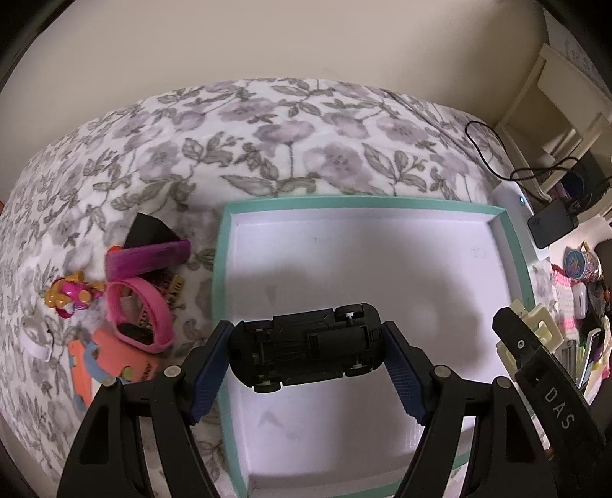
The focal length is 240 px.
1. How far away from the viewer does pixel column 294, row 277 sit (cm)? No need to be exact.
Looks like 18 centimetres.
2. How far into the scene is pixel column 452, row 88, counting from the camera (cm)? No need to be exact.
30 centimetres, roughly.
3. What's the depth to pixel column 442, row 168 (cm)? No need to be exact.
I'd say 24 centimetres.
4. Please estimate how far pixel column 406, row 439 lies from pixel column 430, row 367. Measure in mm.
Approximately 126 millimetres.
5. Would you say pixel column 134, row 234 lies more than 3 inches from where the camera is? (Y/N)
Y
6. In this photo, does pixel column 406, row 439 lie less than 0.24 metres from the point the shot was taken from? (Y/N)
Y
